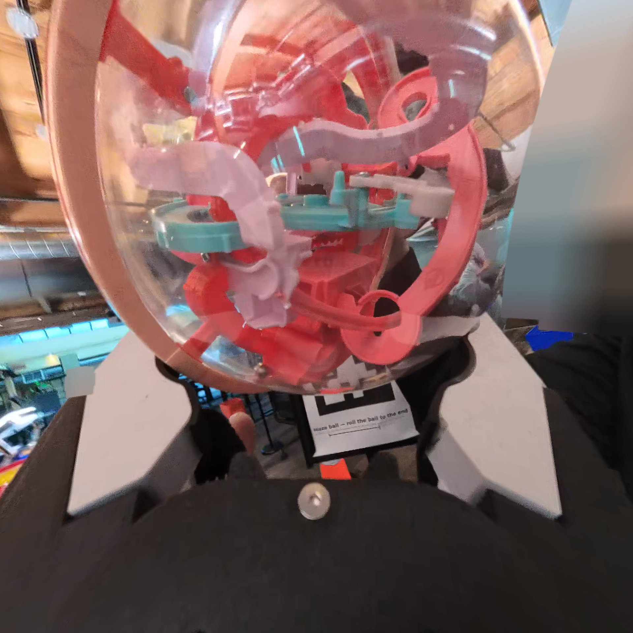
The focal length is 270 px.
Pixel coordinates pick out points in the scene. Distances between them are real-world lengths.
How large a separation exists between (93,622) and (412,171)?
0.335ft

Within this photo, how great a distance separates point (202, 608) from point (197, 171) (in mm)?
79

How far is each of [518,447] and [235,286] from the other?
0.260 feet

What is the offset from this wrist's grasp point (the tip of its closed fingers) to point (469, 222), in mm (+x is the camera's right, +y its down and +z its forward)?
(42, -10, -79)

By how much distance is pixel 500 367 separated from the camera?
0.084m

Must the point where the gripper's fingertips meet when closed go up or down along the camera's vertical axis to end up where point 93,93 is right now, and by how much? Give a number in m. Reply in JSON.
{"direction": "up", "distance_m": 0.030}

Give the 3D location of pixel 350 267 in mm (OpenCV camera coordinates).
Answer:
(9, -13, 72)

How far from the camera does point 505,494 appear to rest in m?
0.054

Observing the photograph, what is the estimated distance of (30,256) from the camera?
2.666 m

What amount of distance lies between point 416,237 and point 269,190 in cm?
4.0

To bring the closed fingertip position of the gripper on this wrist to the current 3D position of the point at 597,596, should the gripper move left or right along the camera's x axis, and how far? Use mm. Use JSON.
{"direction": "right", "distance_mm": 44}

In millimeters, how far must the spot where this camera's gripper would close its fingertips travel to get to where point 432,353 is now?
78

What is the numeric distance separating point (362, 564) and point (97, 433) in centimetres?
6.6

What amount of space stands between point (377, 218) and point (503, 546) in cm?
7.0

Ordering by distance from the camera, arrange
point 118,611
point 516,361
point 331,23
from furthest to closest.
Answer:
point 516,361 → point 331,23 → point 118,611

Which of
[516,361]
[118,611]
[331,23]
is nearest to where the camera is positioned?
[118,611]

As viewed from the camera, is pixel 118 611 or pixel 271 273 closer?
pixel 118 611

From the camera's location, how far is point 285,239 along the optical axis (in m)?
0.066

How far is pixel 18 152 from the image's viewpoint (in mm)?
2438

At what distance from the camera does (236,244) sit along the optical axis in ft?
0.213

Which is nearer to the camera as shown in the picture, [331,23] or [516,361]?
[331,23]

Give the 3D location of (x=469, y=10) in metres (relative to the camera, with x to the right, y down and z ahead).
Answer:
(0.035, -0.070, 0.060)

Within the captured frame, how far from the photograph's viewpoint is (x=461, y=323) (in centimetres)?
8.6

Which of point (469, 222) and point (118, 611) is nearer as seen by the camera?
point (118, 611)

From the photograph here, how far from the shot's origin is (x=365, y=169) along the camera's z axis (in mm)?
67

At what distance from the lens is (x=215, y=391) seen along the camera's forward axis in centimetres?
312.4

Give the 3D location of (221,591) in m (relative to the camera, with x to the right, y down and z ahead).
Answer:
(-0.014, 0.041, 0.039)
